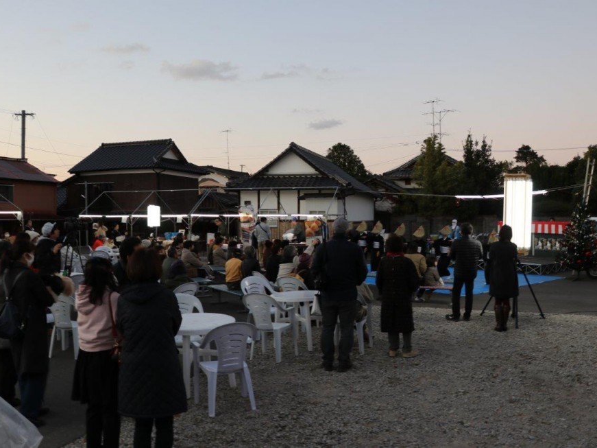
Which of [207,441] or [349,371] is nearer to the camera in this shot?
[207,441]

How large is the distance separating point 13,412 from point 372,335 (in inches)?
177

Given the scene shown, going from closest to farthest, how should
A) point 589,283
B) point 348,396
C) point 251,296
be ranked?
point 348,396 < point 251,296 < point 589,283

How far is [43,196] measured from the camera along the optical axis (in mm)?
27507

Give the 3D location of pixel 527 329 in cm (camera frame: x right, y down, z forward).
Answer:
(336, 155, 754)

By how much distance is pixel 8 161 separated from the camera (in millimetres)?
28027

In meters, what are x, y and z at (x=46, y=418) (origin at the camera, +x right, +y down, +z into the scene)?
(-2.06, 1.60, 4.31)

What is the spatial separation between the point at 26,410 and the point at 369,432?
8.71 feet

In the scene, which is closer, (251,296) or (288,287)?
(251,296)

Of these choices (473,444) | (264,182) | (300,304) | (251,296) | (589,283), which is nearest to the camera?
(473,444)

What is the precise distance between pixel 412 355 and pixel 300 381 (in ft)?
5.17

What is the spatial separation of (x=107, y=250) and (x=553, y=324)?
831 cm

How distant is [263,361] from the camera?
6.07m

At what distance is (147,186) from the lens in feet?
94.2

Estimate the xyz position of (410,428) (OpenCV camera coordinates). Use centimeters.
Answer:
(89, 163, 411)

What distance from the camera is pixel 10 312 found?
3862 mm

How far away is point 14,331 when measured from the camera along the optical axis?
384cm

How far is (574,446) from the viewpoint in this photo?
3716 millimetres

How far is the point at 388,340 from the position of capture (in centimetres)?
638

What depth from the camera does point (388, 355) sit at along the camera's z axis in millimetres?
6229

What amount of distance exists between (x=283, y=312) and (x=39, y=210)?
79.1 ft

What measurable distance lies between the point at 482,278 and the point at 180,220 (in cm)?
1251

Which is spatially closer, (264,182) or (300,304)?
(300,304)
